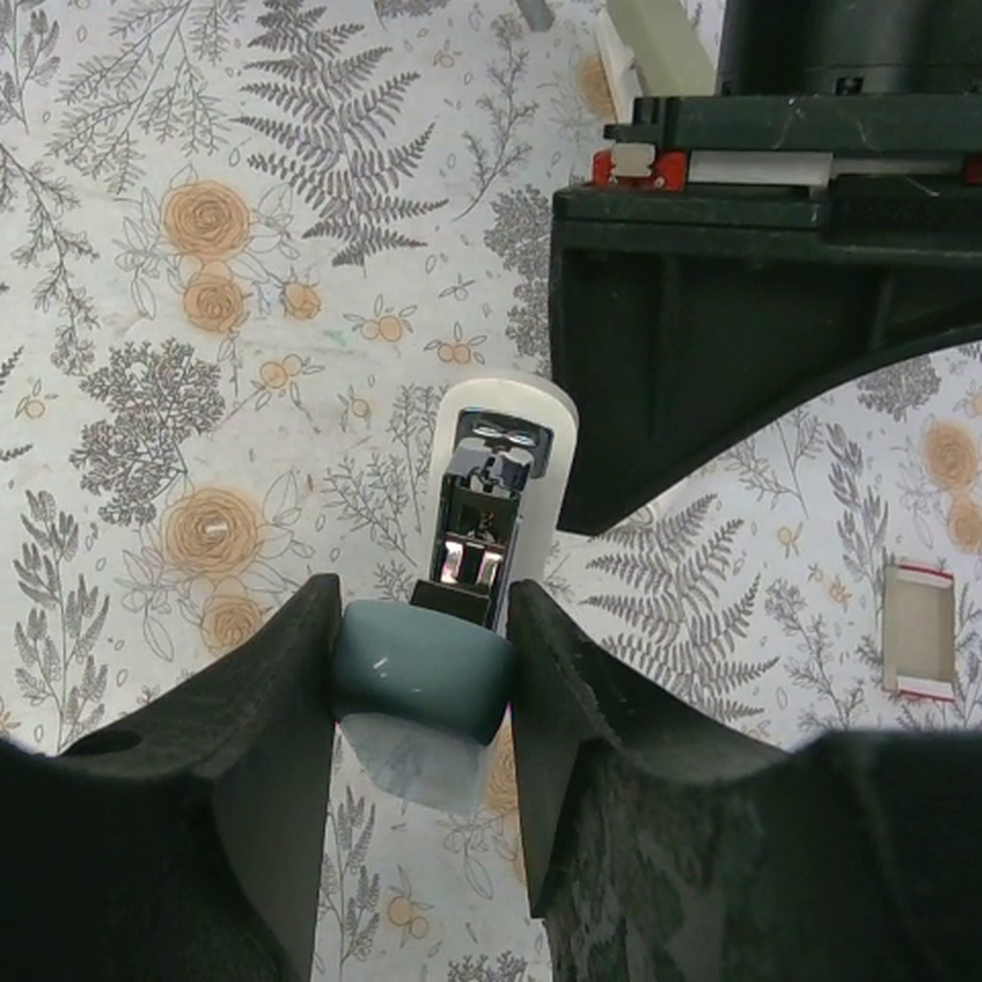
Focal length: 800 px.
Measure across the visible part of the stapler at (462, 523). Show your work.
Actual span ≈ 8.6 cm
Endpoints: (389, 790), (504, 374)
Span in pixels = √((504 − 389)² + (790 − 374)²) = 432 px
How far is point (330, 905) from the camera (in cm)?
33.3
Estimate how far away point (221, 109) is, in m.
0.38
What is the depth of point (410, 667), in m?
0.12
